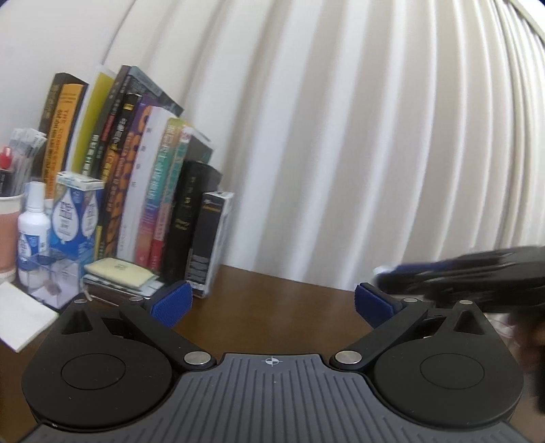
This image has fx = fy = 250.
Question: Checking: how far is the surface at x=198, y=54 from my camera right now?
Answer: 471mm

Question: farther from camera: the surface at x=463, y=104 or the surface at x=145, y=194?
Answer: the surface at x=463, y=104

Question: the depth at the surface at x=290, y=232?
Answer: 557mm

